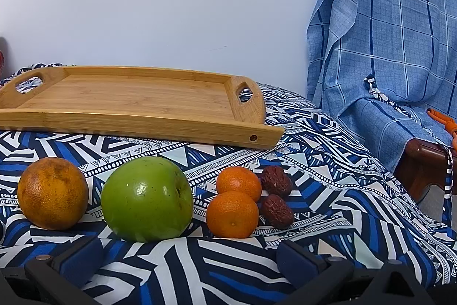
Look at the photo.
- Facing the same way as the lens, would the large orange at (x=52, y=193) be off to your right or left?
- Left
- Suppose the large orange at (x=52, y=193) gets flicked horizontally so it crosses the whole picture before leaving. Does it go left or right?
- Right
